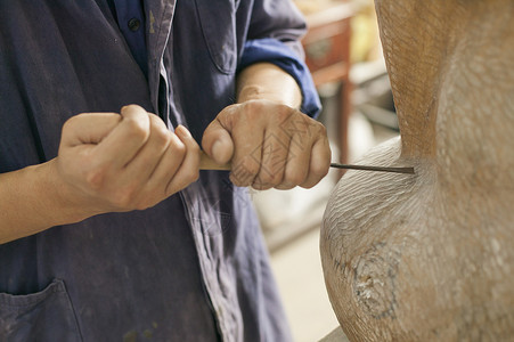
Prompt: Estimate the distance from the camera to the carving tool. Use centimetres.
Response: 58.7

